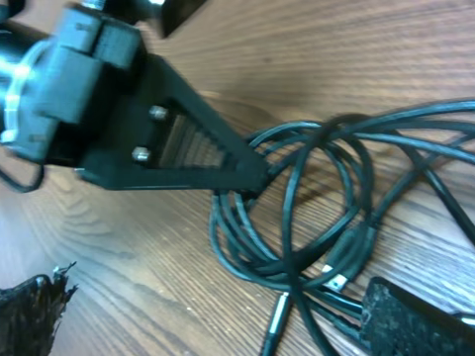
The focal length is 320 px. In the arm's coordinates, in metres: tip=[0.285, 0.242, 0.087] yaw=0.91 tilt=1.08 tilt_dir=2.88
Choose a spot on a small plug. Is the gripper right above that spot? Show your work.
Small plug: at (334, 283)
Going straight down, the gripper lands at: (327, 323)
Error right in the image: about 0.007 m
Error up in the image: about 0.018 m
Image right, in the arm's axes = (cos(yaw), sin(yaw)) = (cos(0.91), sin(0.91)) = (0.614, 0.790)
Image up, in the arm's axes = (-sin(yaw), cos(yaw)) = (-0.790, 0.614)
Move = error right * image right + error up * image up = 0.007 * (0.614, 0.790) + 0.018 * (-0.790, 0.614) = (-0.010, 0.017) m
New position = tip + move = (0.285, 0.242) + (-0.010, 0.017) = (0.275, 0.259) m
Distance to move = sqrt((-0.010)^2 + 0.017^2) = 0.01972 m
Lined up (within 0.02 m)? 0.01972 < 0.02, so yes
